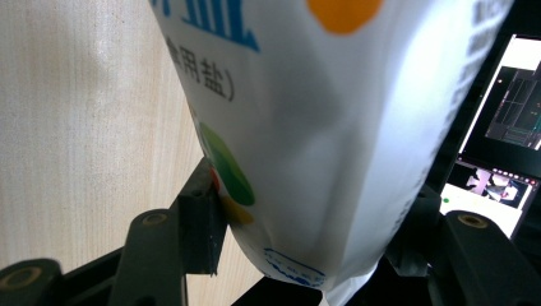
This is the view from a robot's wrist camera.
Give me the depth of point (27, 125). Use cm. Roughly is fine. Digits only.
13
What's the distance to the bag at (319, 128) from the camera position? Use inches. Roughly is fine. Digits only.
2
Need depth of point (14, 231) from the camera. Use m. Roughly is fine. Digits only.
0.14
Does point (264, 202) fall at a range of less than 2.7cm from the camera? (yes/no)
No.
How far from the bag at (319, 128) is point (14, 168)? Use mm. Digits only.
161
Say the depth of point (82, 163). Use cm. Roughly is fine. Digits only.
16
